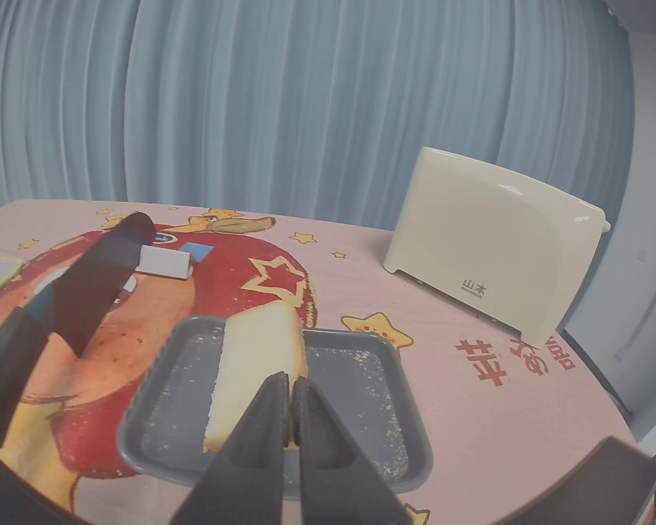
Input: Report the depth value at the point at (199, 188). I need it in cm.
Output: about 86.2 centimetres
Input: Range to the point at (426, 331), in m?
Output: about 0.208 metres
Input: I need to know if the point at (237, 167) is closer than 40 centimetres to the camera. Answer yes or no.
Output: no
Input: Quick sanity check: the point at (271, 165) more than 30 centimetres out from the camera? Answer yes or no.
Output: yes
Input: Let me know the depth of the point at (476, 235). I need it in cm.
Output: about 22.3 centimetres
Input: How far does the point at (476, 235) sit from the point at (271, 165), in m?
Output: about 0.773 metres
